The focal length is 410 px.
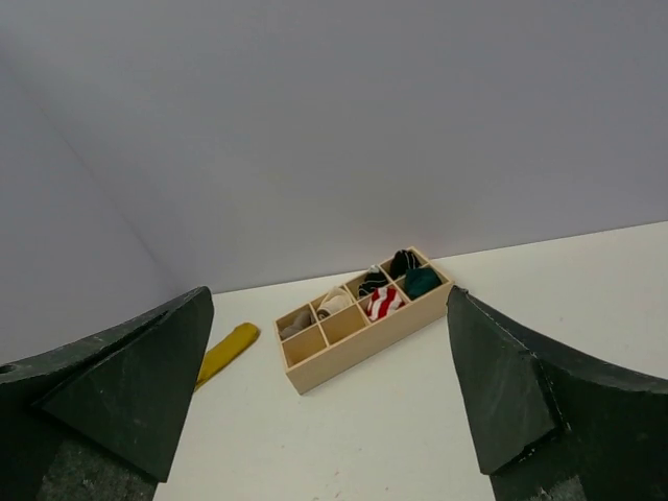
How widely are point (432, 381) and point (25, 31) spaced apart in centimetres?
98.2

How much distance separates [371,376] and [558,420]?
59.3 cm

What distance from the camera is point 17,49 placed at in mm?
817

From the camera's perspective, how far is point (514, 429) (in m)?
0.09

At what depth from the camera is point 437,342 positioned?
2.106 ft

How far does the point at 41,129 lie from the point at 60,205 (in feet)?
0.56

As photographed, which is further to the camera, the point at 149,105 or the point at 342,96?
the point at 149,105

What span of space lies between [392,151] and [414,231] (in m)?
0.17

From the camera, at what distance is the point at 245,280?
1034 mm

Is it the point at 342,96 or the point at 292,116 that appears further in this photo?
the point at 292,116

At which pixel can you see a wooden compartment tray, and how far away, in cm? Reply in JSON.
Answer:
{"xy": [365, 348], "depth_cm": 66.7}

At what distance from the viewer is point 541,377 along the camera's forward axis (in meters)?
0.08

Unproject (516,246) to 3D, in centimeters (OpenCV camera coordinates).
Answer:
(32.5, -0.3, 76.4)

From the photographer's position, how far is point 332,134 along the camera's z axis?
2.417ft

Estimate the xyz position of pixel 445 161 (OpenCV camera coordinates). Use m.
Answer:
(0.179, -0.152, 0.712)

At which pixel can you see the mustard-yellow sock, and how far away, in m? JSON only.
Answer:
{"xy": [227, 354], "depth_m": 0.831}

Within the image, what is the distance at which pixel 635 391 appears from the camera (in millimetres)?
58

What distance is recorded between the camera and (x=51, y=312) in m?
0.85

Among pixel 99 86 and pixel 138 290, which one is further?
pixel 138 290
